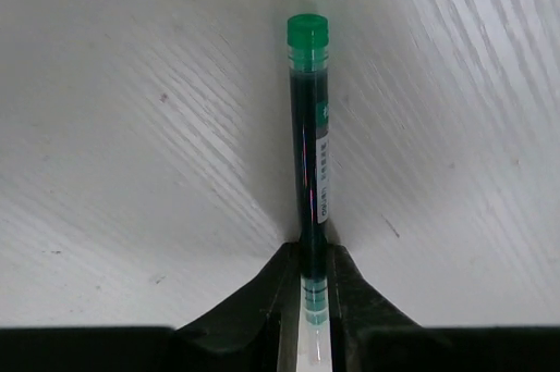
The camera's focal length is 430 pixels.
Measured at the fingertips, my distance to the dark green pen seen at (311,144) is 1.9in.
